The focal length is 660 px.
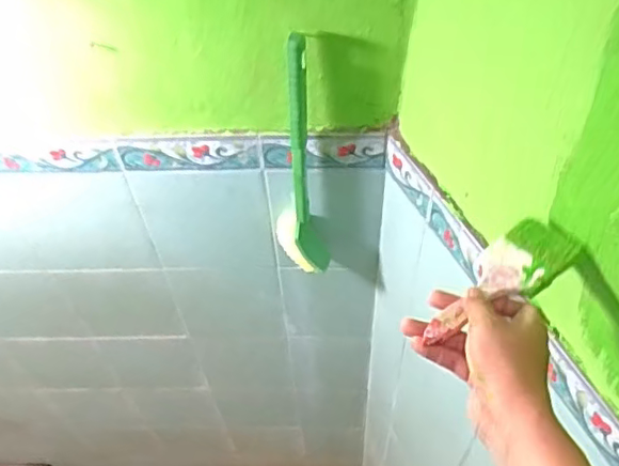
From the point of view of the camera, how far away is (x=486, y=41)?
0.65 metres

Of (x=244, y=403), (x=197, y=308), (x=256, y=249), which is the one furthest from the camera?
(x=244, y=403)

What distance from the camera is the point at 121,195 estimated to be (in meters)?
1.01

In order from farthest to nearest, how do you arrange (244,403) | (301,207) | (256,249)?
1. (244,403)
2. (256,249)
3. (301,207)

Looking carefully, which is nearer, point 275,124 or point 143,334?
point 275,124

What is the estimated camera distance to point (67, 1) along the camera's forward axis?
765 mm

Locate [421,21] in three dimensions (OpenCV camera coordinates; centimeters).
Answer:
(12.9, -24.4, 76.0)

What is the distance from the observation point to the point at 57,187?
1.01 meters

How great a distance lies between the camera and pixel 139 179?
0.99 m

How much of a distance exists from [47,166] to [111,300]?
0.44 m

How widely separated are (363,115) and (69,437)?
1.46 meters

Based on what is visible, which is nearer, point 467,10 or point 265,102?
point 467,10

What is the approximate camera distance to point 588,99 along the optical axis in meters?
0.53

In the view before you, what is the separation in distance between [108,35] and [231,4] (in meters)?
0.17

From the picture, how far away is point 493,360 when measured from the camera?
47.5 centimetres

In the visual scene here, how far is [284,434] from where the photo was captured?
1.85m

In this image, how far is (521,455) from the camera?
43.5cm

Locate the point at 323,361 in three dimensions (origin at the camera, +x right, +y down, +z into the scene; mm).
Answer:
(32, 287, 1464)

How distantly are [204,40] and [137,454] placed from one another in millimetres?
1517

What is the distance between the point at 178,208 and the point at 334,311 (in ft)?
1.32

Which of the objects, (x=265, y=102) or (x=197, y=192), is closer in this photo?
(x=265, y=102)

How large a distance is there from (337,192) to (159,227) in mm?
310

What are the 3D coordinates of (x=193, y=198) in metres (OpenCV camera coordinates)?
(-0.181, -0.054, 1.026)
